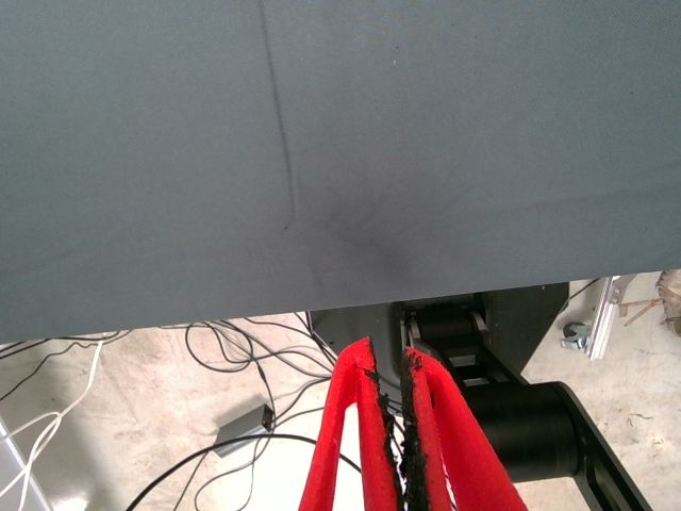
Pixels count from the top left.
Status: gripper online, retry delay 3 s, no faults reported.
[request] Checking: how far is the spot at (571,309) from the point @ (319,160)? [m] Reply in plain English.
[reply] It comes to 1.4 metres.
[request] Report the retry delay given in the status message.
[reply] The retry delay is 3 s.
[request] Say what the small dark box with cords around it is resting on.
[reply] the concrete floor
[request] How far does the spot at (571,309) lie from the point of view of this shot? [m] Reply in plain English.
[reply] Roughly 1.4 metres.
[request] Is it the spot at (657,457) or the point @ (319,160) that's closer to the camera? Reply in plain English.
[reply] The point @ (319,160) is the nearer one.
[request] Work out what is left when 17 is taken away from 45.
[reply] 28
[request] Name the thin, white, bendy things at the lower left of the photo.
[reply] white cables
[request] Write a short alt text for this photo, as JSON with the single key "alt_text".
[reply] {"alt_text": "A red gripper with black worn tips in front of a plain grey surface, with cables and black robot parts on the floor below"}
